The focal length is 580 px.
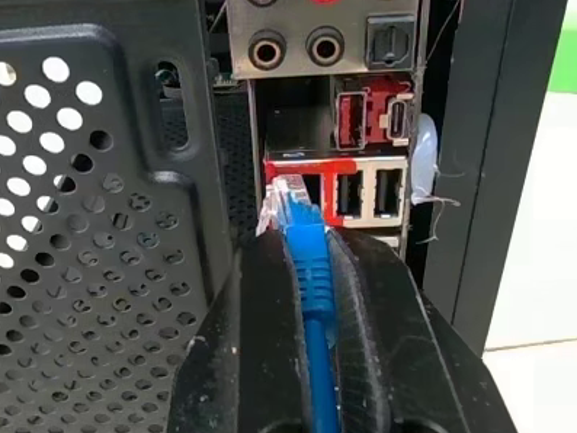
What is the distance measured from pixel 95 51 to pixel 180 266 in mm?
57

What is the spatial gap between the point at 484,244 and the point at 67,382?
0.406ft

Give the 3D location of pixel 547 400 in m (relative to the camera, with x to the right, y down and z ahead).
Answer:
(0.104, 0.074, 0.240)

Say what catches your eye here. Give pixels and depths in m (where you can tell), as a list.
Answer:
- black computer tower (7, 211): 0.129 m
- blue ethernet cable (308, 284)

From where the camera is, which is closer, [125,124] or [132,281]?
[125,124]

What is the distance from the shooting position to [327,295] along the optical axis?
0.087 metres

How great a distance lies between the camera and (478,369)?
0.066 m

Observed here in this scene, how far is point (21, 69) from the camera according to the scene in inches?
4.28

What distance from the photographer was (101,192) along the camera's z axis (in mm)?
127

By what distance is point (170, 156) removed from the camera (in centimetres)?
12.6

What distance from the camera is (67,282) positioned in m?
0.143

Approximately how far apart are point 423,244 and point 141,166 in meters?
0.073

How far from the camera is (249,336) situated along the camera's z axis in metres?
0.067

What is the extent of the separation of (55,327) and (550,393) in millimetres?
196

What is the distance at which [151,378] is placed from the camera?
16.6 centimetres

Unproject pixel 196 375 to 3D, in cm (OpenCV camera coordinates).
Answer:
(-1.1, 1.8, 6.6)

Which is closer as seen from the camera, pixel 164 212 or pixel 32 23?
pixel 32 23

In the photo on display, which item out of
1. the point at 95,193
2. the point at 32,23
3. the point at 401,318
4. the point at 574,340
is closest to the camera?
the point at 401,318
